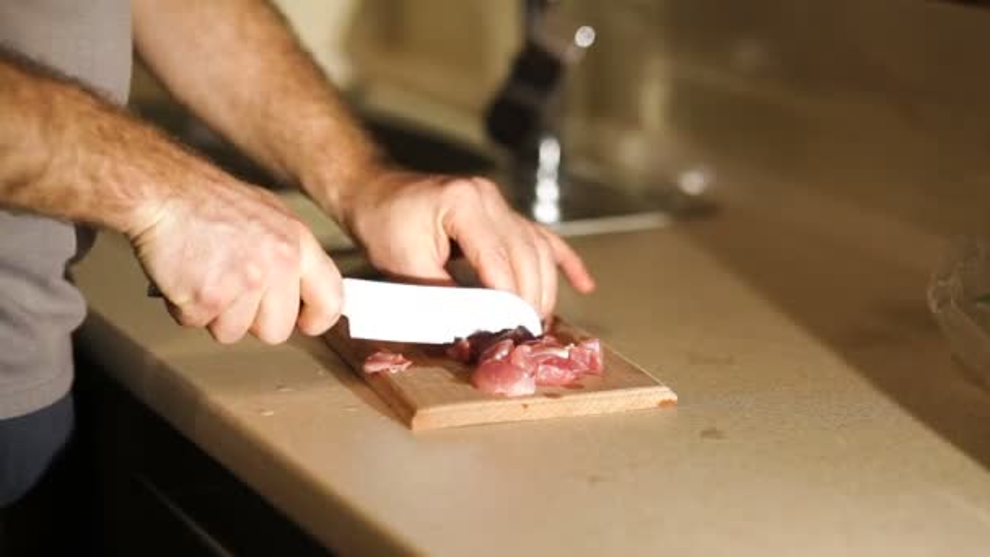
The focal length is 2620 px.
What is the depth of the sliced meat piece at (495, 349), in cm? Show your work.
Opposite edges: (477, 359), (513, 345)
True size ≈ 2.7 cm
Size in the image = √((513 − 477)² + (359 − 345)²) = 39 px
Depth = focal length × true size / size in the image = 2620 × 2.7 / 39 = 181.4 cm
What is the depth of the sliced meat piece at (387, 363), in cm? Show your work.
Opposite edges: (362, 364), (412, 362)
True size ≈ 3.5 cm
Size in the image = √((412 − 362)² + (364 − 362)²) = 50 px
Depth = focal length × true size / size in the image = 2620 × 3.5 / 50 = 183.4 cm
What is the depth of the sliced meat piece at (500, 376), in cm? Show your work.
Opposite edges: (471, 379), (534, 379)
True size ≈ 4.4 cm
Size in the image = 534 − 471 = 63 px
Depth = focal length × true size / size in the image = 2620 × 4.4 / 63 = 183.0 cm
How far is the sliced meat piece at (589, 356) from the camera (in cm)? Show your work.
Opposite edges: (589, 338), (590, 373)
True size ≈ 2.5 cm
Size in the image = √((590 − 589)² + (373 − 338)²) = 35 px
Depth = focal length × true size / size in the image = 2620 × 2.5 / 35 = 187.1 cm
